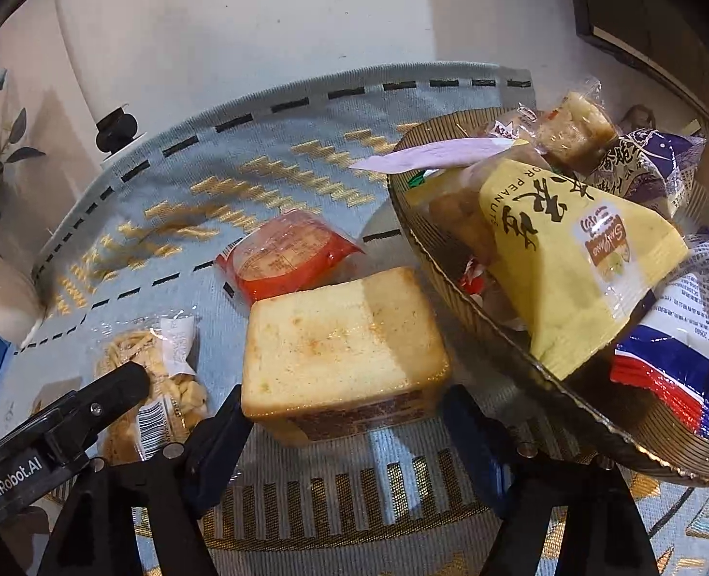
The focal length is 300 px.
The scene depth at point (237, 359) is 14.7 cm.
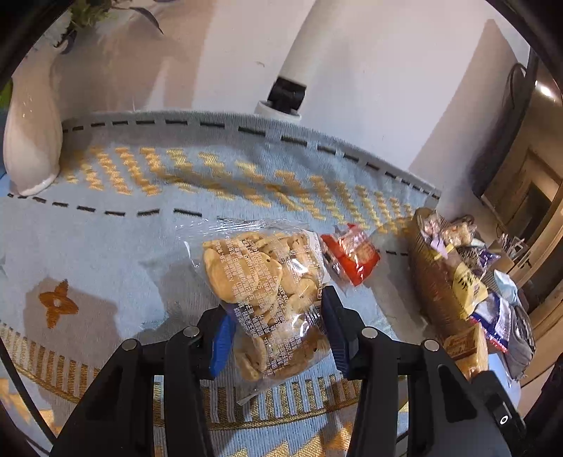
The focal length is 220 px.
The scene depth at point (315, 279) is 10.9 cm.
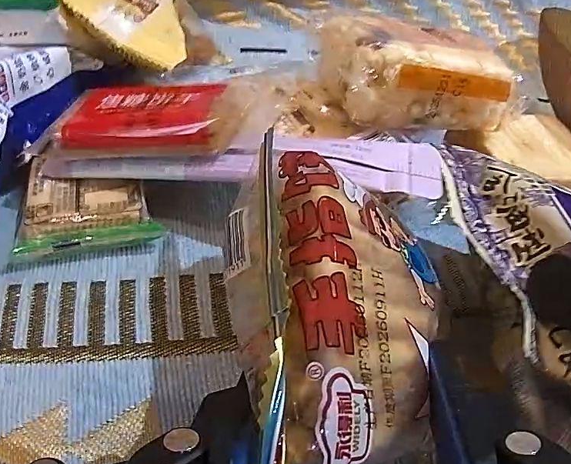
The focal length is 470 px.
The scene depth at point (461, 143) is 18.5 cm.
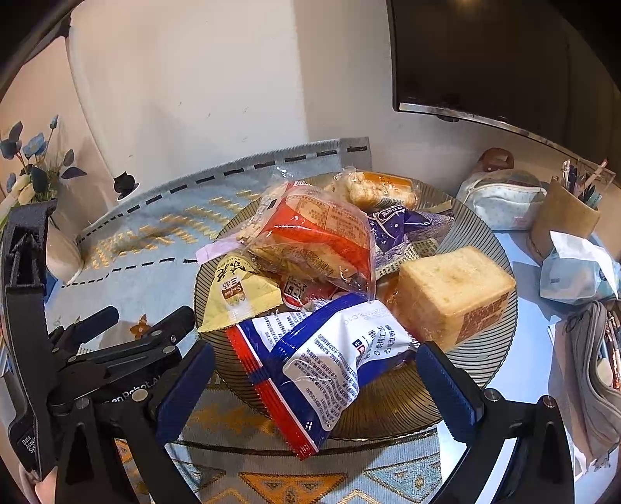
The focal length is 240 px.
The scene depth at point (217, 432) is 18.5 cm.
